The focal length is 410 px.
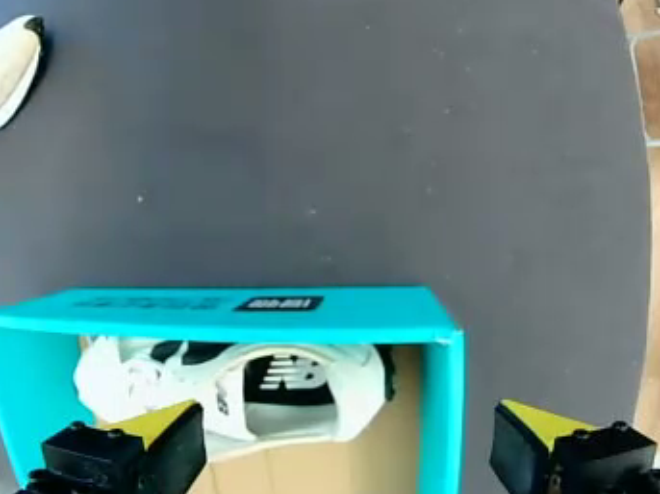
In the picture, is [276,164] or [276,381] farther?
[276,164]

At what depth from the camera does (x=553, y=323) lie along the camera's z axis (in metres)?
0.324

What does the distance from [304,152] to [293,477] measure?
1.007 ft

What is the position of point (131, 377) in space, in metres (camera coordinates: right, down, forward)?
(-0.158, 0.102, 0.284)

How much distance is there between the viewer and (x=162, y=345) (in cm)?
29.6

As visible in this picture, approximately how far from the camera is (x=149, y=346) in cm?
29.8

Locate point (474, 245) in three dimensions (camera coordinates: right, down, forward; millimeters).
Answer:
(121, -2, 329)

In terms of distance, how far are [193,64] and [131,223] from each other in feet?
0.542

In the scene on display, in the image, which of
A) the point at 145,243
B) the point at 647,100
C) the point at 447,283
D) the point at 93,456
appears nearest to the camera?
the point at 93,456

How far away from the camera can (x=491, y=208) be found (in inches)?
12.82

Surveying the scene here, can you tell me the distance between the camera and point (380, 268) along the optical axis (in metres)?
0.339

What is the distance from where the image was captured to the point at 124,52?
0.358 metres

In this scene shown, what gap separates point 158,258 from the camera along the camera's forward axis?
363 millimetres

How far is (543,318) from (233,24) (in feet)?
1.307

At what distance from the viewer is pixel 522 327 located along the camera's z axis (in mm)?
327

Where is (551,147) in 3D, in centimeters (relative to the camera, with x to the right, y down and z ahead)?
(19.5, -9.0, 31.6)

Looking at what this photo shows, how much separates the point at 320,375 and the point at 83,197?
30.2 centimetres

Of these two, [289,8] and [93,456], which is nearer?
[93,456]

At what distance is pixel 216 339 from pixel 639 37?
1.471 metres

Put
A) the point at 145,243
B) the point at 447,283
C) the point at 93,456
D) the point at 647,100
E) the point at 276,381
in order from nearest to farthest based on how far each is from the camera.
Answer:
the point at 93,456 < the point at 276,381 < the point at 447,283 < the point at 145,243 < the point at 647,100

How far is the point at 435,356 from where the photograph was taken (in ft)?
0.851

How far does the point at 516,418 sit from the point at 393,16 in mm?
347

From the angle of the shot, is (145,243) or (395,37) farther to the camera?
(145,243)
